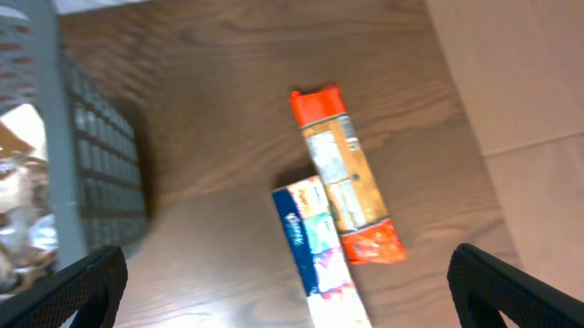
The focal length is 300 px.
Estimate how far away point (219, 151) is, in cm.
48.3
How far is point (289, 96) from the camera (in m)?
0.510
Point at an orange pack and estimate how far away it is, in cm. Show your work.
Location: (345, 178)
Edge pixels: (310, 92), (380, 262)
Span in pixels = √((380 - 310)² + (262 - 92)²) = 184 px
True span ≈ 29.2 cm
Depth = focal length × true span / span in pixels = 300 × 29.2 / 184 = 47.6 cm
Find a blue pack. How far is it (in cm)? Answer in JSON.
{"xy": [315, 251], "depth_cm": 41.5}
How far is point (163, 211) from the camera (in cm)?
45.9
